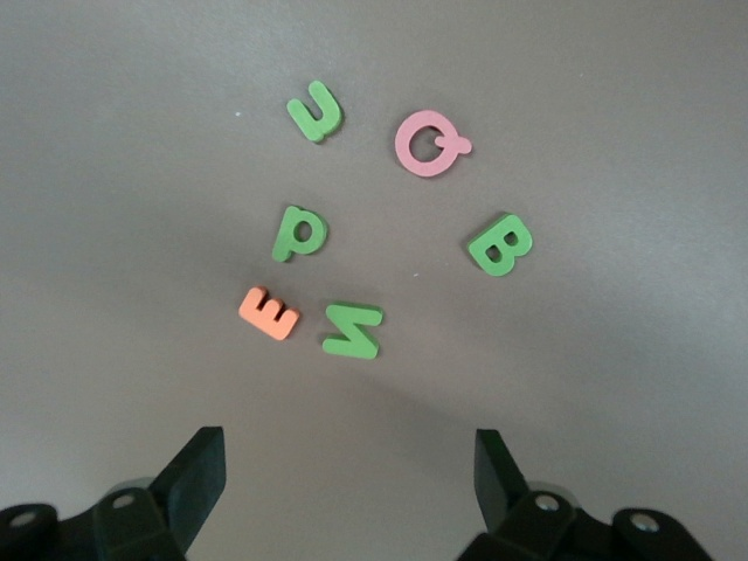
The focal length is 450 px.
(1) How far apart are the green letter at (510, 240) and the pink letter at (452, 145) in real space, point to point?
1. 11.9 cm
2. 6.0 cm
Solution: 2
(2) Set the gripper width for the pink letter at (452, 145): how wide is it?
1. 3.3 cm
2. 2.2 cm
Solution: 1
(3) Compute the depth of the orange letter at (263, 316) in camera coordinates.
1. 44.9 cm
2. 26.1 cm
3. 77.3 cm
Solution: 2
